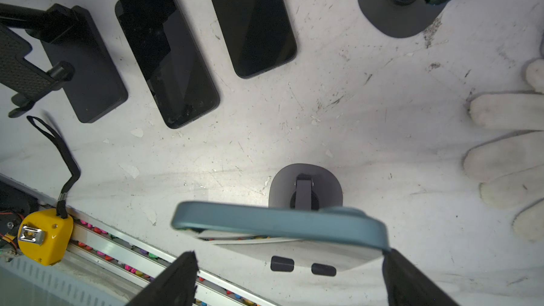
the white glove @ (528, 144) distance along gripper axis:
11 centimetres.
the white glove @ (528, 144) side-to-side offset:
Right: 23 centimetres.
